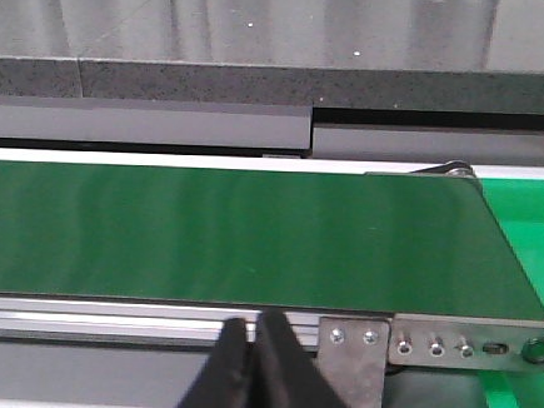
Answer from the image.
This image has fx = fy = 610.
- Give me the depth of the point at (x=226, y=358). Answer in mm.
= 95
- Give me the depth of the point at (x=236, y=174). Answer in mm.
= 418
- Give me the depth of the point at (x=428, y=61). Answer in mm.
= 572
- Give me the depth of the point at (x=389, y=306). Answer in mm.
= 296
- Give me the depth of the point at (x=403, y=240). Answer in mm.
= 347
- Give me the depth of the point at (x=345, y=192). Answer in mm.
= 397
